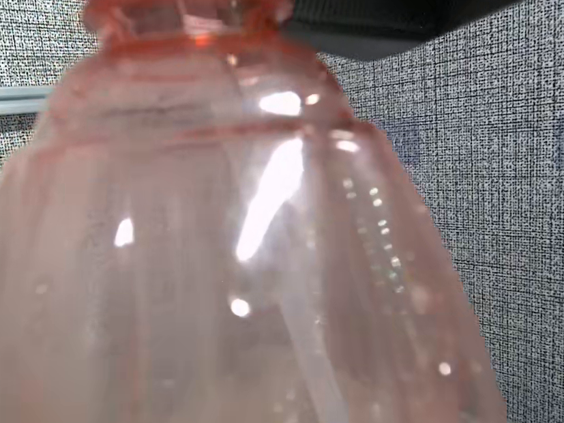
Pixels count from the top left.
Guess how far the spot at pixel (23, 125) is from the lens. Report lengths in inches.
20.4in

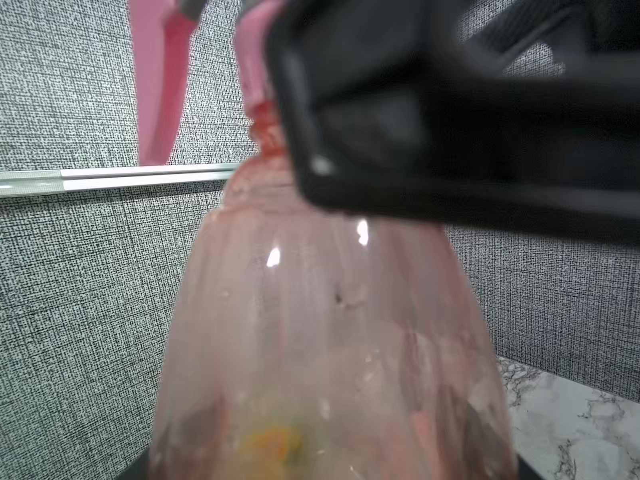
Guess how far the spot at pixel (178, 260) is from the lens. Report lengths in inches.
20.5in

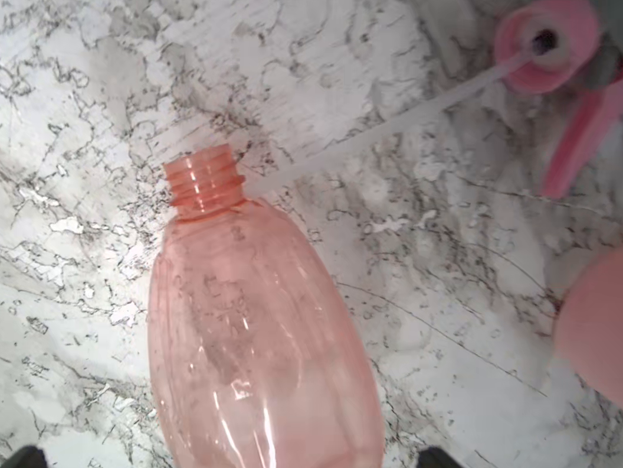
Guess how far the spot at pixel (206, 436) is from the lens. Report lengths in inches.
4.7in

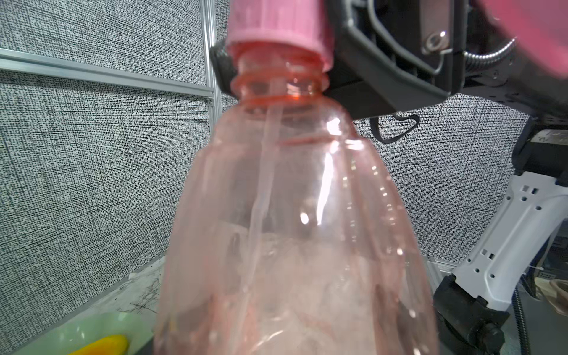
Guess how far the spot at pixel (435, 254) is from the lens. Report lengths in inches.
24.2in

